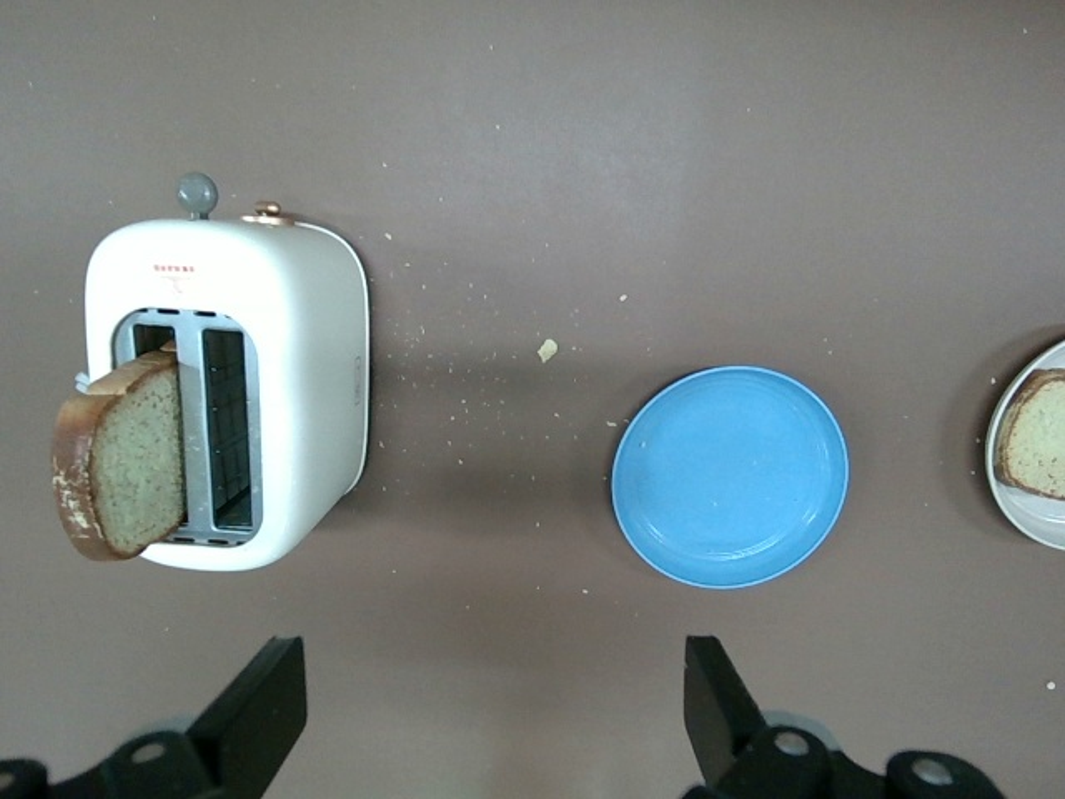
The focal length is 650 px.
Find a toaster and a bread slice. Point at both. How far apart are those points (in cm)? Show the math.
Toaster: pixel (260, 300), depth: about 37.1 cm
Bread slice: pixel (117, 445), depth: about 34.2 cm
Gap in the image plane: about 10.5 cm
Depth gap = 37.1 - 34.2 = 2.9 cm
Straight-line distance = sqrt(gap in the image plane^2 + depth gap^2) = sqrt(10.5^2 + 2.9^2) = 10.9 cm
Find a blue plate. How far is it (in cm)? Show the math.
Location: (729, 465)
Edge pixels: (646, 560), (812, 394)
Size in pixels = sqrt((812 - 646)^2 + (560 - 394)^2) = 235 px
Actual size: about 19.7 cm
Depth = focal length * actual size / size in pixels = 650 * 19.7 / 235 = 54.5 cm
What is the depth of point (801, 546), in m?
0.559
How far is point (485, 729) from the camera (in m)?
0.627
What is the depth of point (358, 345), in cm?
50.0
